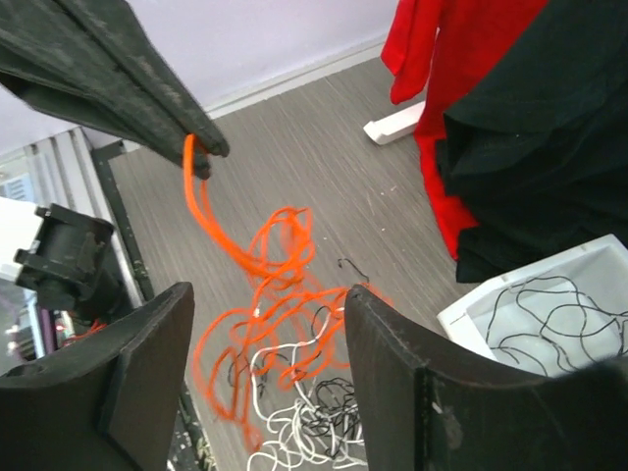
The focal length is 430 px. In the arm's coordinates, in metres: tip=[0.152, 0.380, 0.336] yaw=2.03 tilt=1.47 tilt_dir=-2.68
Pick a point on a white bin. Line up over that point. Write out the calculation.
White bin: at (599, 264)
Going straight down, the gripper lands at: (293, 441)
Error right in the image ~ 0.309 m
Error up in the image ~ 0.143 m
Image right, in the arm's axes = (cos(yaw), sin(yaw)) = (cos(2.03), sin(2.03)) = (-0.443, 0.896)
Image up, in the arm's axes = (-sin(yaw), cos(yaw)) = (-0.896, -0.443)
Move = error right * image right + error up * image up = 0.309 * (-0.443, 0.896) + 0.143 * (-0.896, -0.443) = (-0.265, 0.214) m
Target = tip + move = (0.152, 0.380) + (-0.265, 0.214) = (-0.113, 0.594) m
Length of the move = sqrt((-0.265)**2 + 0.214**2) = 0.341 m
Already lined up (within 0.02 m)? 0.341 >= 0.02, so no
